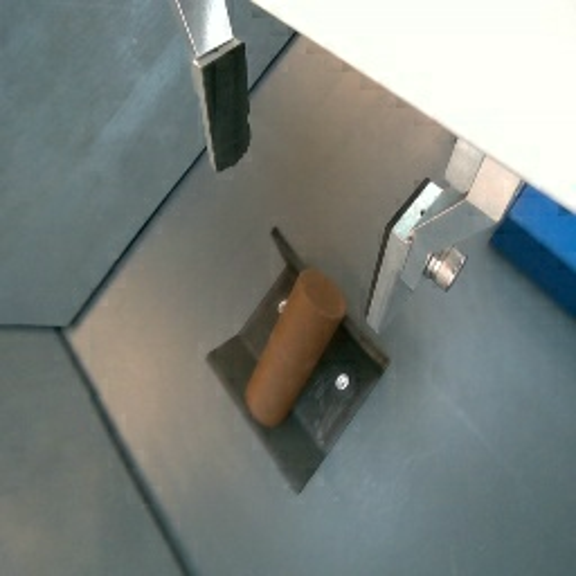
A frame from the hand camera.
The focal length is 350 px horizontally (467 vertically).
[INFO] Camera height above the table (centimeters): 33.6
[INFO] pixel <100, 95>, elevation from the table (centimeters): 7.5
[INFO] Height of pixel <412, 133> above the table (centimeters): 0.0
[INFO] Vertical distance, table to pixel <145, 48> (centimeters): 7.1
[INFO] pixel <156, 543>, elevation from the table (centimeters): 1.5
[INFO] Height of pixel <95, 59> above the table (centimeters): 8.8
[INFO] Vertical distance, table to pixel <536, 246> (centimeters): 4.1
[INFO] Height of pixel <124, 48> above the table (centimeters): 8.0
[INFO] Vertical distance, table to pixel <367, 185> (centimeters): 0.0
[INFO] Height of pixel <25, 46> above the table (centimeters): 11.8
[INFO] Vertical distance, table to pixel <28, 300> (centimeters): 3.6
